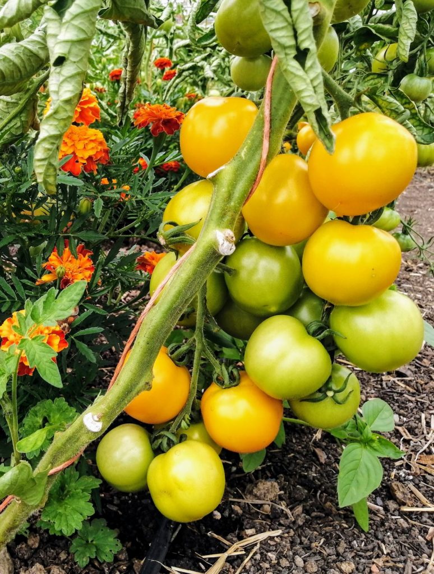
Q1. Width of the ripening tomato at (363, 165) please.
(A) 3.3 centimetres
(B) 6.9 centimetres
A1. (B) 6.9 centimetres

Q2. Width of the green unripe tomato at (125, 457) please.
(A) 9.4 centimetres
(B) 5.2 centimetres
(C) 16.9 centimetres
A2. (B) 5.2 centimetres

